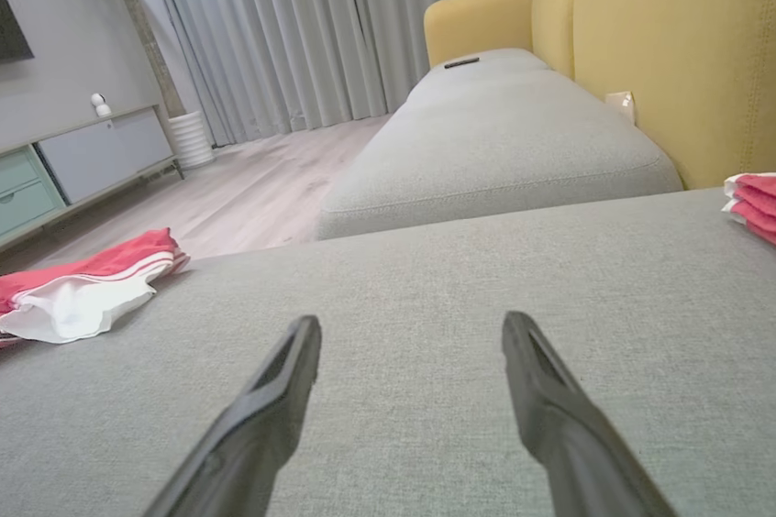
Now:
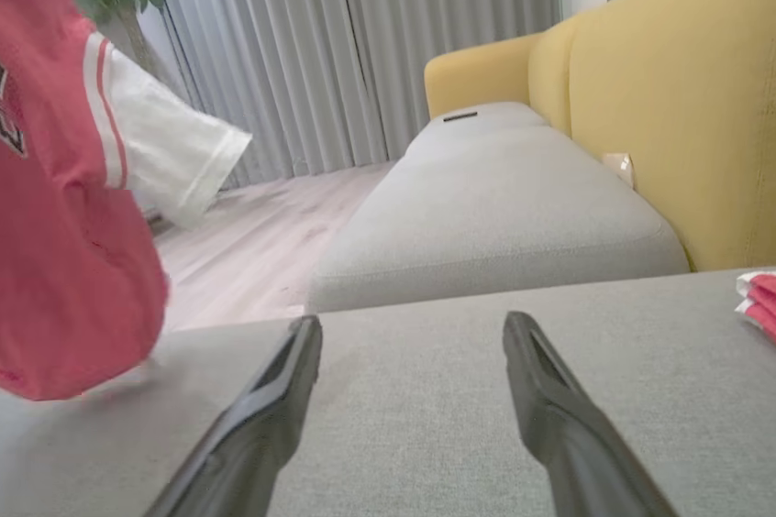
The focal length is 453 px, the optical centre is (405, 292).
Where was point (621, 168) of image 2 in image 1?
[623, 105]
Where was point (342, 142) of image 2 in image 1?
[340, 96]
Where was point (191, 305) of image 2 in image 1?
[198, 254]
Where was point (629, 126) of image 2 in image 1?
[632, 63]
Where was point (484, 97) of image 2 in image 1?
[486, 44]
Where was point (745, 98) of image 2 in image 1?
[743, 22]
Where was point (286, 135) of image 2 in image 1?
[283, 88]
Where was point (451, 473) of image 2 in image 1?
[462, 338]
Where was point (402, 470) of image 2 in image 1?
[418, 339]
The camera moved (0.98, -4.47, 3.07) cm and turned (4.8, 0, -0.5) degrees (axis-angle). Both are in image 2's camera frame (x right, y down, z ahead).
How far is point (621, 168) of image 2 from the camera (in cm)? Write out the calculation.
Match in image 1: (623, 105)
Lens distortion: small
Without the rotation = (623, 105) rotated by (-4.8, 0, 0.5) degrees = (618, 150)
Parallax in y = 150 - 168 = -18 px
Pixels from centre = 150 - 292 = -142 px
Depth = (focal length * move down - pixels from centre * move ahead) / parallax = (453 * (-4.47) - (-142) * 3.07) / (-18) = (-2024.91 - (-435.94)) / (-18) = -1588.97 / (-18) = 88.3 cm
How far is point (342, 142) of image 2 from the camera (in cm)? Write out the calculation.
Match in image 1: (340, 96)
Lens distortion: small
Without the rotation = (340, 96) rotated by (-4.8, 0, 0.5) degrees = (344, 139)
Parallax in y = 139 - 142 = -3 px, too small to triangulate
Estimated depth: about 385.1 cm
